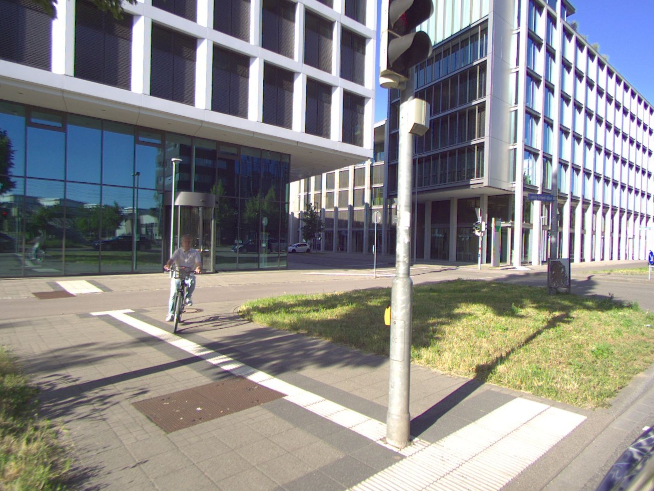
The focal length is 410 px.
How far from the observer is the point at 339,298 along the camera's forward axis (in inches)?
442

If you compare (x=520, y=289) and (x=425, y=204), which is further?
(x=425, y=204)

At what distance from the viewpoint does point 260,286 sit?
14958mm

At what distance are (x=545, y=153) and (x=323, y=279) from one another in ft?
109

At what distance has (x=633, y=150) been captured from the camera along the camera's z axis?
6107 cm

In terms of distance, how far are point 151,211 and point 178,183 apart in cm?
180

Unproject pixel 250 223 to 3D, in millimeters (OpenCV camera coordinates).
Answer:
(-4122, -1110, 21809)

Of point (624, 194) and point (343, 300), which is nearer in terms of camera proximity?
point (343, 300)

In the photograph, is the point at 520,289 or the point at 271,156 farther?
the point at 271,156

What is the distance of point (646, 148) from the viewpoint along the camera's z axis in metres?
66.0

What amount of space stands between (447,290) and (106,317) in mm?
10254

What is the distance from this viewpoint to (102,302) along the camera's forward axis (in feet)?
34.6

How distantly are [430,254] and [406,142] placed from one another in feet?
155

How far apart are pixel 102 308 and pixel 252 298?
3.68 meters

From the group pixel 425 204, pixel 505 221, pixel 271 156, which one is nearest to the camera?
pixel 271 156

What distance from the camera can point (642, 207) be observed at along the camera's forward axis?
6617 cm

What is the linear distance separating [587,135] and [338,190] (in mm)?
34226

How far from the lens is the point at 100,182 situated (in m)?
16.9

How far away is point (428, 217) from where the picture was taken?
48839mm

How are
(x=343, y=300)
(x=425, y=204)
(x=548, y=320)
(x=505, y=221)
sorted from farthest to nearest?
(x=425, y=204)
(x=505, y=221)
(x=343, y=300)
(x=548, y=320)

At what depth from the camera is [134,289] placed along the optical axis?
12816mm

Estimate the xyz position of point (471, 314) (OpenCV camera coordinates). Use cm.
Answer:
(296, 136, 863)

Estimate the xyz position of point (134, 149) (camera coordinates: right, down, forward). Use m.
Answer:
(-8.39, -4.02, 17.63)
